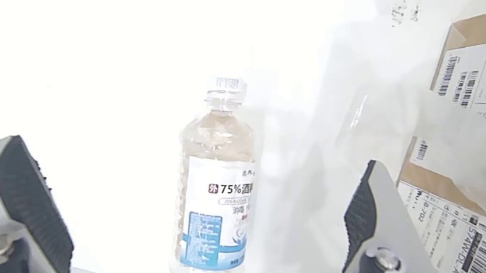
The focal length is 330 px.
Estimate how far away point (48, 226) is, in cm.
10.8
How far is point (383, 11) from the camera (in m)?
0.284
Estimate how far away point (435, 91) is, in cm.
28.0
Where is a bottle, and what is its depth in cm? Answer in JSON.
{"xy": [216, 201], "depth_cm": 25.7}
